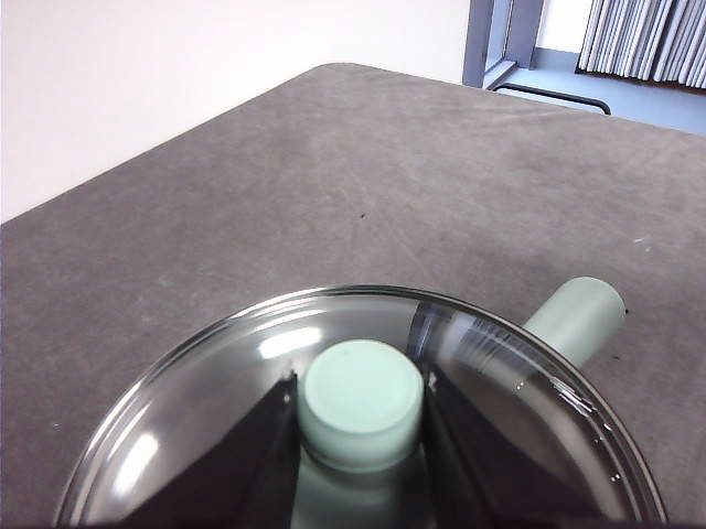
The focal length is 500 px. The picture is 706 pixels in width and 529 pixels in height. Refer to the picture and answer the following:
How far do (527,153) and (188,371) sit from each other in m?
0.52

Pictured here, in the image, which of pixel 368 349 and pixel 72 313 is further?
pixel 72 313

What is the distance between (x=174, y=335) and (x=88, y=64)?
0.32 meters

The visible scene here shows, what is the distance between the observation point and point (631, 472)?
0.14 m

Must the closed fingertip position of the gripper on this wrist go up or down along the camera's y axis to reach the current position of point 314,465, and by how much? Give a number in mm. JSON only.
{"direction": "down", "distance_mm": 19}

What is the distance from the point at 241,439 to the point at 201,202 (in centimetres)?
45.6

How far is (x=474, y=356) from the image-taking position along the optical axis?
18.1cm

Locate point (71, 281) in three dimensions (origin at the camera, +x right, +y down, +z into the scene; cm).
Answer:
(-24.1, 1.4, 41.8)

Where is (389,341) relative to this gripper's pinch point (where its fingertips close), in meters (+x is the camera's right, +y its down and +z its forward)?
(0.011, 0.002, 0.055)

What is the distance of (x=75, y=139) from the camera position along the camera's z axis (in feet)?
1.70

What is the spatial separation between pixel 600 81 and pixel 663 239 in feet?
9.40

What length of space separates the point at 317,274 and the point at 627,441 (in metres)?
0.30

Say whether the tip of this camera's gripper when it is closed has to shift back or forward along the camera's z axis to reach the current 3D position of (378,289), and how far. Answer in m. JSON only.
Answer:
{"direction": "forward", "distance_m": 0.066}

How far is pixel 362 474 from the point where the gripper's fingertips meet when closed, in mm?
31

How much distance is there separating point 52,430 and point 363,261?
10.05 inches

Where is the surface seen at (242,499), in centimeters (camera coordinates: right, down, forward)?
(-1.7, 3.4, 7.3)

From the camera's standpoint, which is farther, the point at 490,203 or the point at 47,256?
the point at 490,203

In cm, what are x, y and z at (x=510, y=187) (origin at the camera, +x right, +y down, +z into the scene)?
(15.9, -8.2, 53.5)

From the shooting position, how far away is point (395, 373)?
11.6 cm

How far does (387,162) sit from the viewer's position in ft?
1.90

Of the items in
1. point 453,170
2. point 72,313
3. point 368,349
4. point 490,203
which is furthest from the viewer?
point 453,170

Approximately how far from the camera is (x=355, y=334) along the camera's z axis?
18.9 cm

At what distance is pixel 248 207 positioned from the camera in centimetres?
50.4

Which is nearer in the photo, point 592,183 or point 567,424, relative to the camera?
point 567,424

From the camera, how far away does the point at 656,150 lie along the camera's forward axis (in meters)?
0.60

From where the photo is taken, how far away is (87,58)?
500 mm

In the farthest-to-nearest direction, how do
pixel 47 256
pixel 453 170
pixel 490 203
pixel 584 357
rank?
pixel 453 170 → pixel 490 203 → pixel 47 256 → pixel 584 357
